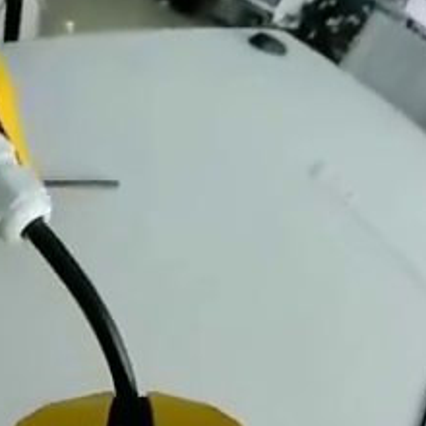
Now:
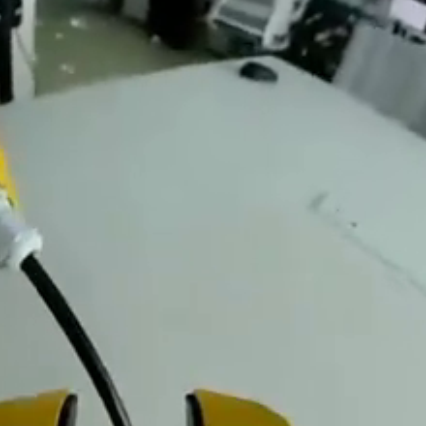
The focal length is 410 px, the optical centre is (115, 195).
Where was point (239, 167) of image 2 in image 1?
[241, 128]
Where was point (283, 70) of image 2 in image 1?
[293, 45]
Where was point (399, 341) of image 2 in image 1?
[383, 319]
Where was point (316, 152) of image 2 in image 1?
[318, 126]
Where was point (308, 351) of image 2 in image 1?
[295, 313]
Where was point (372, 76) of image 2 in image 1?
[380, 66]
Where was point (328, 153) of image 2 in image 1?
[329, 130]
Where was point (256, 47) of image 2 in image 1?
[266, 22]
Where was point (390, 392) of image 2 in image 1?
[370, 367]
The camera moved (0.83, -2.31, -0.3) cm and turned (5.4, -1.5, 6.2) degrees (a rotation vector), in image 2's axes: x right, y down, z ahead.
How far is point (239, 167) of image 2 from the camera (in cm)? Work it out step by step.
Match in image 1: (241, 128)
Lens distortion: too large to triangulate
Depth ≈ 57.9 cm
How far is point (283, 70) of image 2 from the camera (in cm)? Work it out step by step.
Match in image 1: (293, 45)
Lens distortion: too large to triangulate
Depth ≈ 103.3 cm
